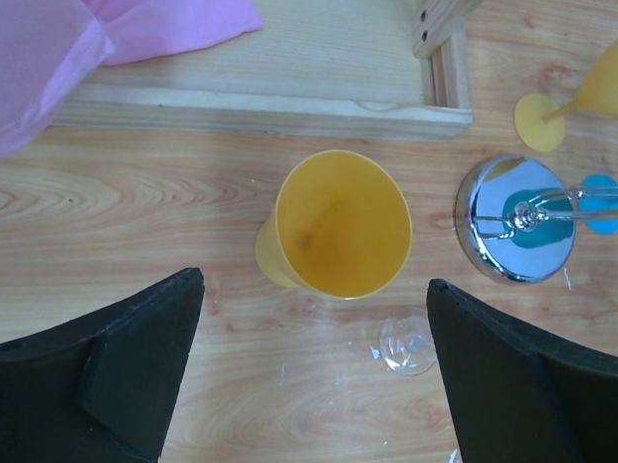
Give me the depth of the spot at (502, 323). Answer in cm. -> The depth is 9.6 centimeters.
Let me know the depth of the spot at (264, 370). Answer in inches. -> It's roughly 14.1 inches from the lens.
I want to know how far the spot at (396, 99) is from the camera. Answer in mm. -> 419 millimeters or so.
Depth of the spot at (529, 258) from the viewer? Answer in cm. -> Roughly 41.2 centimeters from the viewpoint.
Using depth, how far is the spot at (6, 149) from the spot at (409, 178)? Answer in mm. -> Somewhere around 341 millimeters.
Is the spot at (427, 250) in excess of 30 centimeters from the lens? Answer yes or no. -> Yes.
